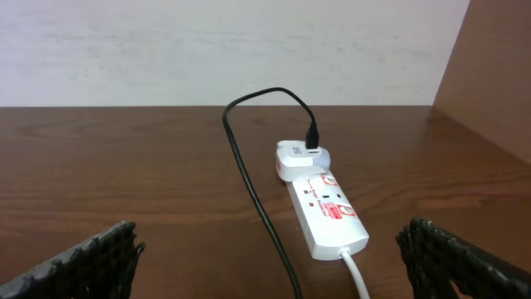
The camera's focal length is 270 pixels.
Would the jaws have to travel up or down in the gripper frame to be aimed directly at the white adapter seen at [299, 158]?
Down
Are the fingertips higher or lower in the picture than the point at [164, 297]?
Higher
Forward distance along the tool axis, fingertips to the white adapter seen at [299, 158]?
23.5 cm
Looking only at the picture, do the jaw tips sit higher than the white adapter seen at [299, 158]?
No
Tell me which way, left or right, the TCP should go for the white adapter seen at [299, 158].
Right
